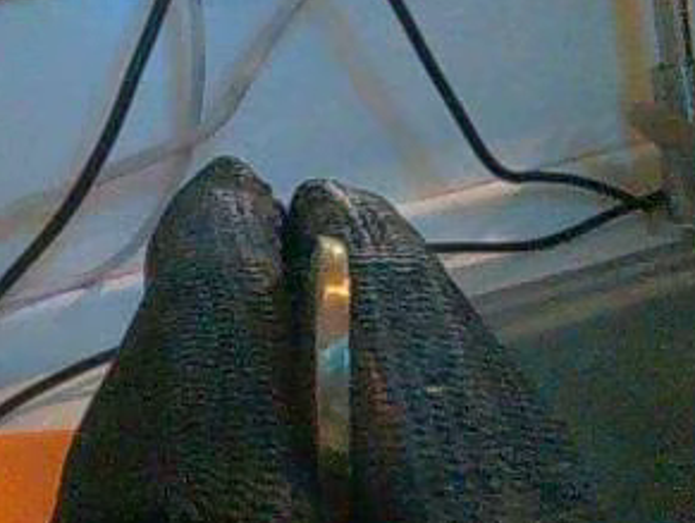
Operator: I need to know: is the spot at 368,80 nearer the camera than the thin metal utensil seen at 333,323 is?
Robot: no
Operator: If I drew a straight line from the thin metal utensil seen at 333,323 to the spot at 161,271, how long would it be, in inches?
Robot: 0.6 in
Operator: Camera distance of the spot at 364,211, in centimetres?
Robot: 8.3 cm
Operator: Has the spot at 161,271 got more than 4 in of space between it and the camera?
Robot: no
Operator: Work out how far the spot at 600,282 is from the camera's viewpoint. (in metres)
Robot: 0.504 m
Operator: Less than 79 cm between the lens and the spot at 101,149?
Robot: yes
